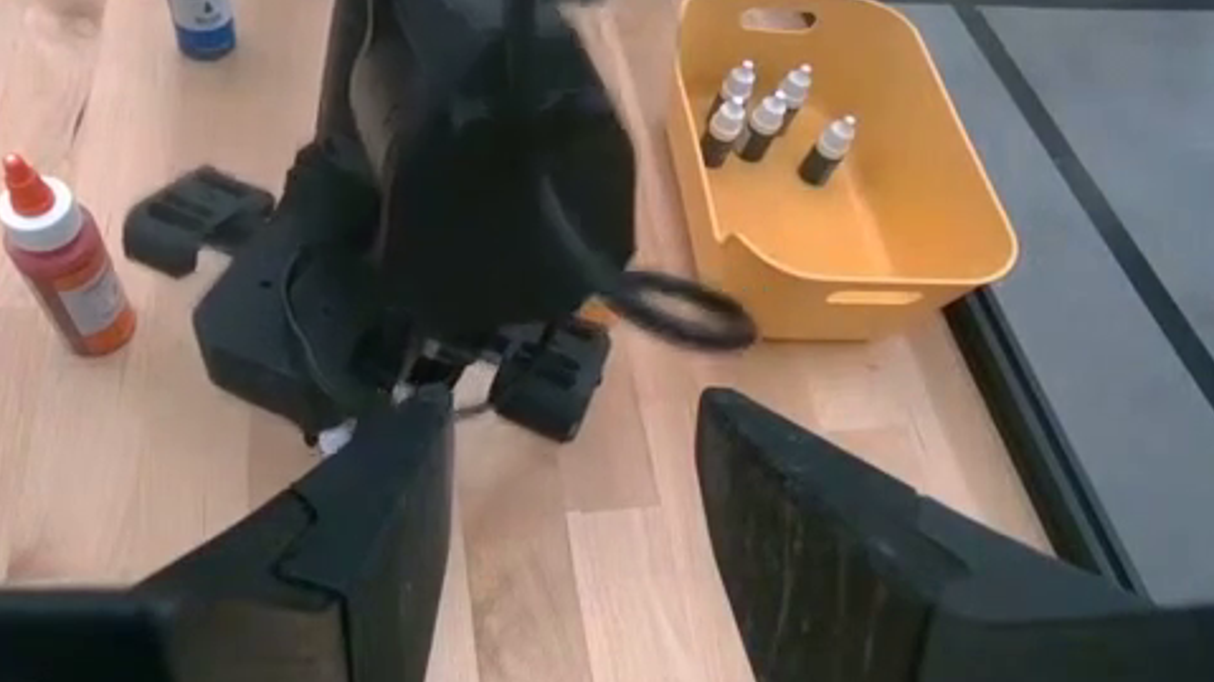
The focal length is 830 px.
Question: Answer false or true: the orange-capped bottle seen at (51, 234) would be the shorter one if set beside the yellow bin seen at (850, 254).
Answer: true

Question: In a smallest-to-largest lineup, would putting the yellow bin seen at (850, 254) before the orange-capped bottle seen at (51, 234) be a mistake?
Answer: yes

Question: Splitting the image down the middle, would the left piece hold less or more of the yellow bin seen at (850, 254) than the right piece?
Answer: less

